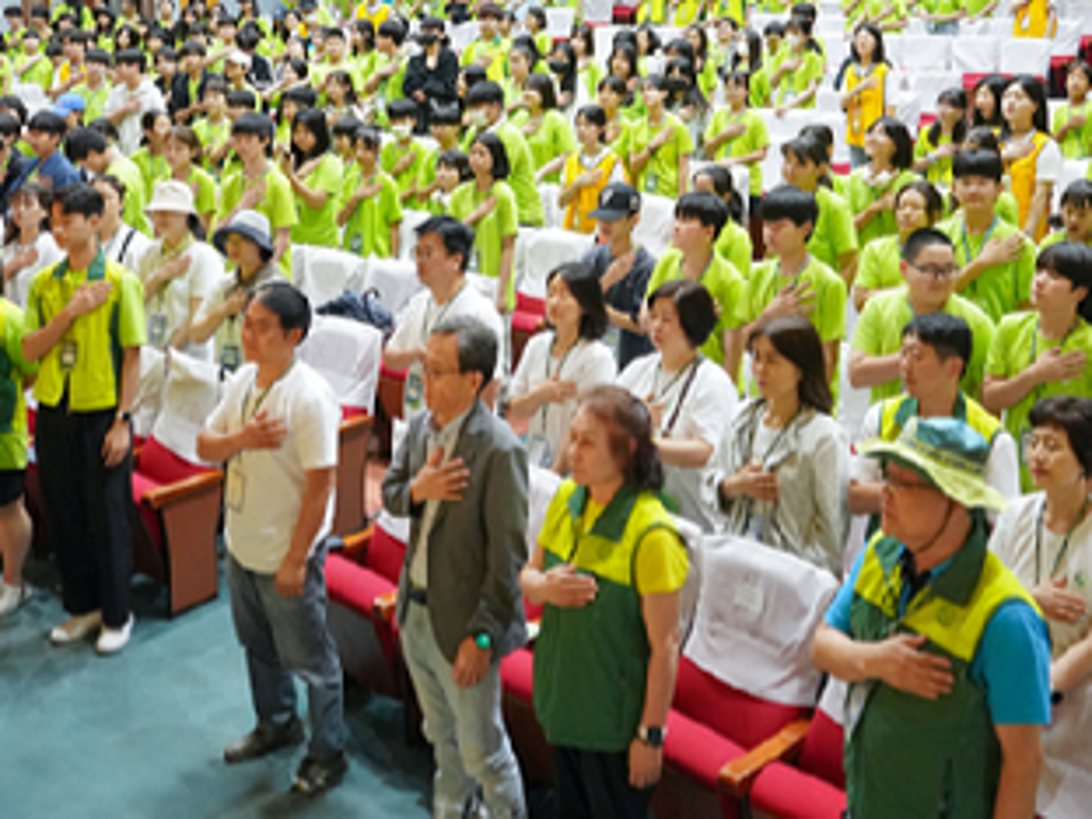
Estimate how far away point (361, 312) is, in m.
6.504
